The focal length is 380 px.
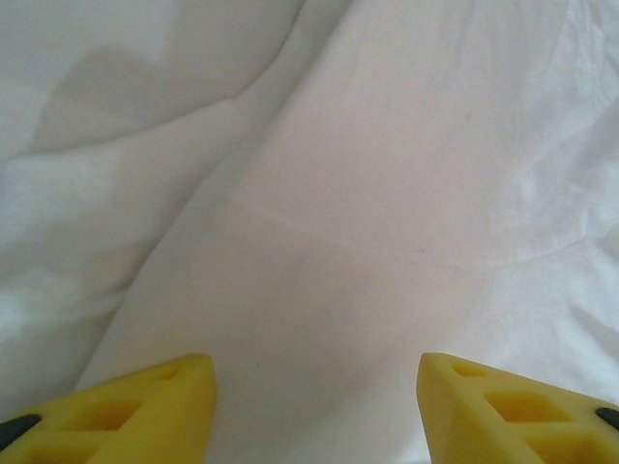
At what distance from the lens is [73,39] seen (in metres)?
0.082

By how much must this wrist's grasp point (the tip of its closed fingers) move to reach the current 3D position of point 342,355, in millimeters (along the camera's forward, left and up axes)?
(27, -9, -4)

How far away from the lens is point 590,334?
0.200 meters

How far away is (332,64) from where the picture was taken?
11.7cm

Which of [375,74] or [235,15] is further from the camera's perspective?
[375,74]

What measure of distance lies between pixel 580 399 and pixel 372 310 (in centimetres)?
6.5

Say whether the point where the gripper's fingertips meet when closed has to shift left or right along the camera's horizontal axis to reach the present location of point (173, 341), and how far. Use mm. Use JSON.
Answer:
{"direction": "left", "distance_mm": 35}

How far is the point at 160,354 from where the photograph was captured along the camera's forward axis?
9.2 centimetres

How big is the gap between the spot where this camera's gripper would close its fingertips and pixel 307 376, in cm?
2.2

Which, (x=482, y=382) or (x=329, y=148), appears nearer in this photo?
(x=482, y=382)

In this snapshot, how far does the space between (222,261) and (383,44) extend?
0.089 m

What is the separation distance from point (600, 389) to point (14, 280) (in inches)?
10.33

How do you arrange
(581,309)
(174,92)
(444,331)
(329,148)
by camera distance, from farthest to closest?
(581,309)
(444,331)
(329,148)
(174,92)

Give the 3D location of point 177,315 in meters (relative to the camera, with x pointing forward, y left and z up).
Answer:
(0.095, 0.033, -0.021)

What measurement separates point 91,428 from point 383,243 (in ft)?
0.307

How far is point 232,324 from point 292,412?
34 mm

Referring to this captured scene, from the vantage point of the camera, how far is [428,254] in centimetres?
13.9

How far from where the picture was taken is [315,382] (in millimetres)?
116

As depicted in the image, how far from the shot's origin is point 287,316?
11.1cm

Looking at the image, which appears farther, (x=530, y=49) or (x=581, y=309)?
(x=581, y=309)

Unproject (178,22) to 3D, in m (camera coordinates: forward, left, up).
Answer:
(0.093, 0.033, 0.052)

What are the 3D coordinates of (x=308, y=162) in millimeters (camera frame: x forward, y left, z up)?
(113, 1, 20)

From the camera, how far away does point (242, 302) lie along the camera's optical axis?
0.340 feet

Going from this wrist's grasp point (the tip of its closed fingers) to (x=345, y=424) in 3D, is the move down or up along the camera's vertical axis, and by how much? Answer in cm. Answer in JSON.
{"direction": "down", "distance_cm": 2.7}

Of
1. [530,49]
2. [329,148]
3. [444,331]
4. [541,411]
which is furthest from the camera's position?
[530,49]

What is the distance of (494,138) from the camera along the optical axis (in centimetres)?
15.8
